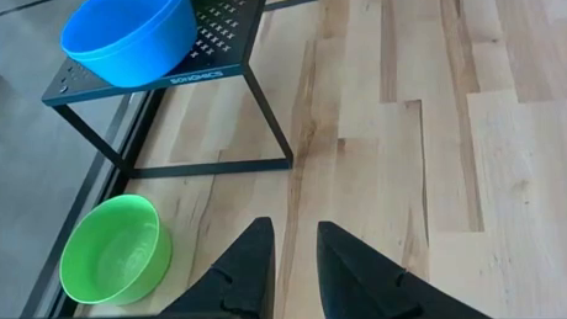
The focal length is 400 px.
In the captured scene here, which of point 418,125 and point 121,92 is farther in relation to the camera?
point 418,125

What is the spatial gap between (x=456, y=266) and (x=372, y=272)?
28.7 centimetres

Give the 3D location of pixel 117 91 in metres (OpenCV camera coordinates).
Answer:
(-0.155, -0.063, 0.366)

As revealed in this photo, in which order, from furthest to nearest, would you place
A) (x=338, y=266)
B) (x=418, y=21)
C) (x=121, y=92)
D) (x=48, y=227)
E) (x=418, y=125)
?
1. (x=48, y=227)
2. (x=418, y=21)
3. (x=418, y=125)
4. (x=121, y=92)
5. (x=338, y=266)

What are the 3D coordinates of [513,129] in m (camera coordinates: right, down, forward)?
(0.213, -0.027, 0.381)

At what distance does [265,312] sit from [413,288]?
2.6 centimetres

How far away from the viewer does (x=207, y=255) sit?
1.334 feet

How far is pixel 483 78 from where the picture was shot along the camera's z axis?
42.5 cm

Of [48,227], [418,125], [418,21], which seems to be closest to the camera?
[418,125]

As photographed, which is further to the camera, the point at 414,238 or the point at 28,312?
the point at 28,312

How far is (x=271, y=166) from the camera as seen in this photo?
0.444 metres

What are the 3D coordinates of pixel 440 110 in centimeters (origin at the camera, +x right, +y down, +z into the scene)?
(16.1, -5.1, 42.0)

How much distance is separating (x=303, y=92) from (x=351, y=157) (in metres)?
0.120

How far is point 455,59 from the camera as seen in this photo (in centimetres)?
45.1

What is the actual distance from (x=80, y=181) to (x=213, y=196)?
169.7 cm

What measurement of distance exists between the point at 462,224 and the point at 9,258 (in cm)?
201.4

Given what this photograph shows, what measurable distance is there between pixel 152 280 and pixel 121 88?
0.622 ft

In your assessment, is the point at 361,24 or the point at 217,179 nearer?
the point at 217,179

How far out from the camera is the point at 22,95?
8.456ft

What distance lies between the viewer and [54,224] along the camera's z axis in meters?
1.762

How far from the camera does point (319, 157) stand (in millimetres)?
434

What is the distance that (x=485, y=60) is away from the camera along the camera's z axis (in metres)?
0.437

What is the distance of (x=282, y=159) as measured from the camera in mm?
443
